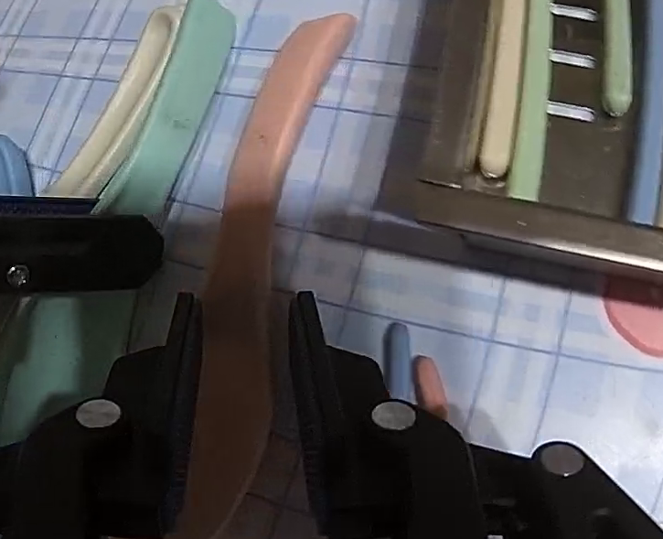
which farther pixel <169, 379> or pixel <600, 119>	Pixel <600, 119>.
camera proximity pixel <75, 239> vs pixel <229, 83>	Pixel <75, 239>.
farther from viewpoint pixel <78, 113> vs pixel <506, 486>	Pixel <78, 113>.
pixel <456, 62> depth value	10.0 cm.
point-to-point distance pixel <600, 119>–pixel <75, 239>	13.2 cm.
